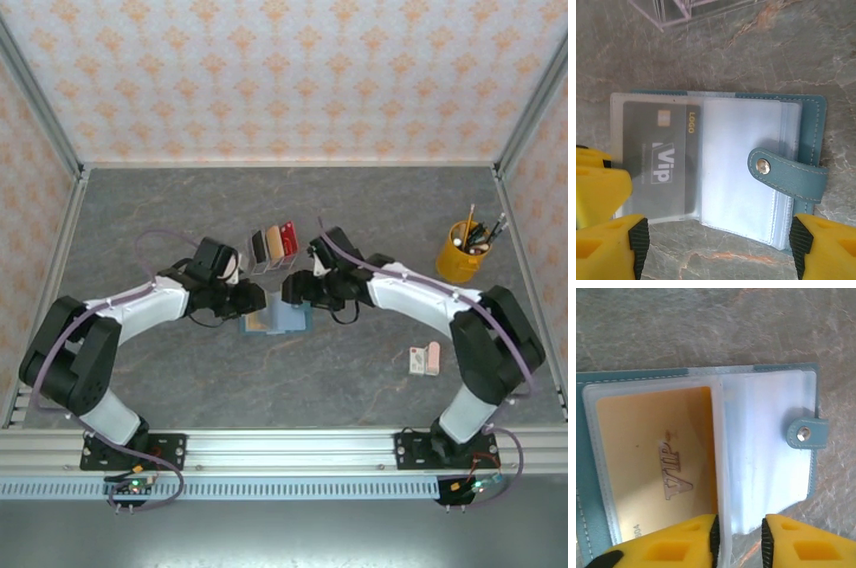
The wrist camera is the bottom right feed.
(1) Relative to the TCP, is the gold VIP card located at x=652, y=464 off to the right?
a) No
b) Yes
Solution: a
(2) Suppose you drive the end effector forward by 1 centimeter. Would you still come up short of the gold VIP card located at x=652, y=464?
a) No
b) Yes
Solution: b
